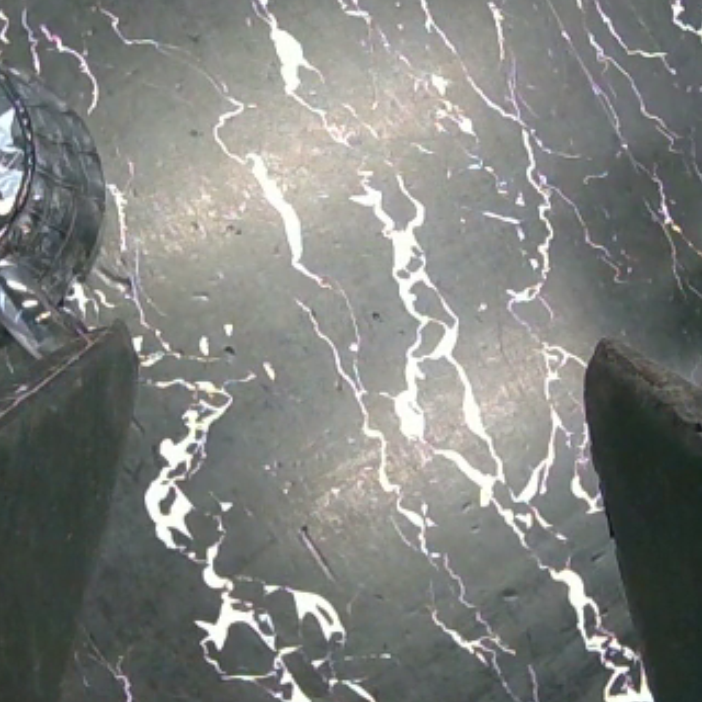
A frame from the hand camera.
Q1. How far ahead along the tool axis is the handle at (3, 290) from the TCP? (in centimetres) Round it.
A1. 8 centimetres

Q2. Is the handle at (3, 290) leftward or rightward of the gripper?
A2. left

